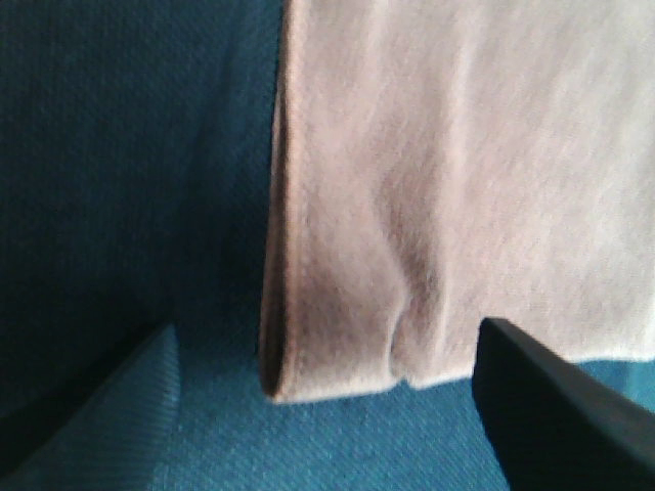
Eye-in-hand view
estimated 3D distance, point <110, 420> to point <555, 295>:
15 cm
distance from point <396, 46> to point <331, 473>:
12 cm
farther-by point <583, 237> vs point <402, 100>:
5 cm
point <96, 78> vs point <331, 473> closest:
Point <96, 78>
point <555, 295>/point <110, 420> closer to camera:
Point <110, 420>
d(point <402, 100>, point <96, 78>):
7 cm
point <396, 46> z-depth:
13 cm
